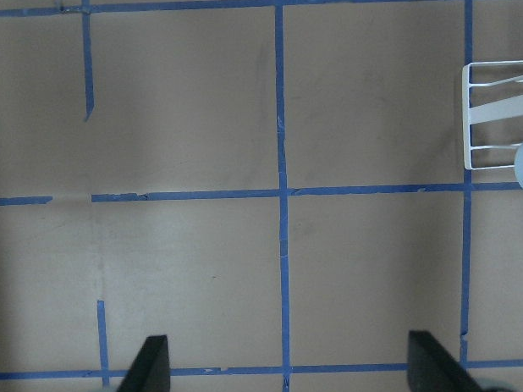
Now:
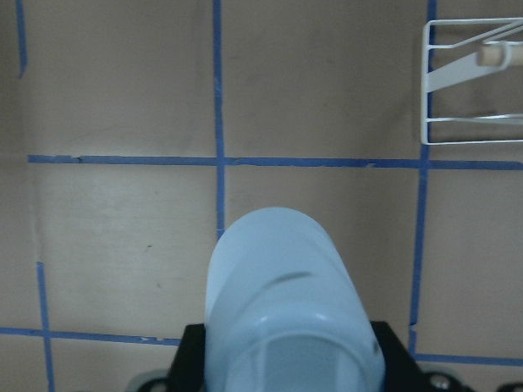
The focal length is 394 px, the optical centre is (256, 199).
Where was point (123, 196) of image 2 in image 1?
[187, 230]
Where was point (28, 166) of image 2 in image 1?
[91, 205]
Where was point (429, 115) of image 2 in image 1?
[471, 144]
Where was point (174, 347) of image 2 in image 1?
[239, 376]
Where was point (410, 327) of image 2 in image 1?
[462, 337]
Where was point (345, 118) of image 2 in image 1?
[397, 149]
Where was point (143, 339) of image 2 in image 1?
[206, 371]
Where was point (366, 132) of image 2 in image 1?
[416, 161]
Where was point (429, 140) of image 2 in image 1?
[472, 166]
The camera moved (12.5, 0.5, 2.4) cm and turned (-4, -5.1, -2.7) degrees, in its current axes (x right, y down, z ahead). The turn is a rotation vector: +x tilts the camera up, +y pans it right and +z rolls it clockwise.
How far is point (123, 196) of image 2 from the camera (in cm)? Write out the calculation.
Match in image 1: (187, 230)
Lens distortion: small
Without the rotation = (187, 230) rotated by (4, 5.1, 2.7) degrees = (222, 200)
Parallax in x = 222 − 123 = 99 px
Pixels from centre = 222 − 256 = -34 px
Depth = (focal length × move right − pixels from centre × move ahead) ÷ parallax = (394 × 12.5 − (-34) × 2.4) ÷ 99 = (4925 − (-81.6)) ÷ 99 = 5006.6 ÷ 99 = 50.6 cm
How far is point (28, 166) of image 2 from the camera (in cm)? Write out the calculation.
Match in image 1: (91, 205)
Lens distortion: small
Without the rotation = (91, 205) rotated by (4, 5.1, 2.7) degrees = (131, 171)
Parallax in x = 131 − 28 = 103 px
Pixels from centre = 131 − 256 = -125 px
Depth = (focal length × move right − pixels from centre × move ahead) ÷ parallax = (394 × 12.5 − (-125) × 2.4) ÷ 103 = (4925 − (-300)) ÷ 103 = 5225 ÷ 103 = 50.7 cm
